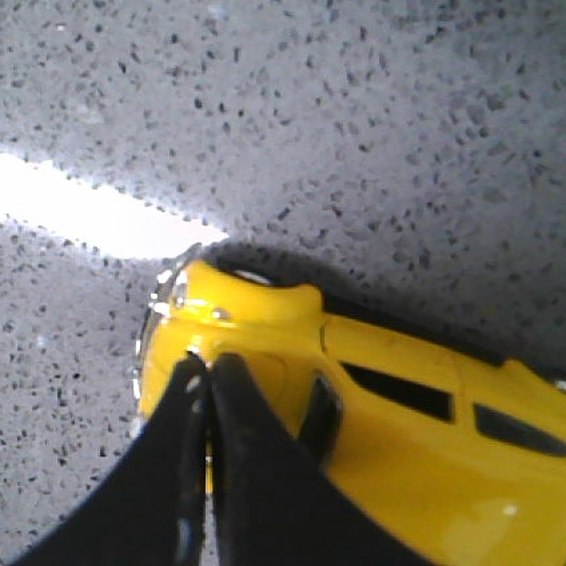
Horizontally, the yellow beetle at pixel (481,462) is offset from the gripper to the right.
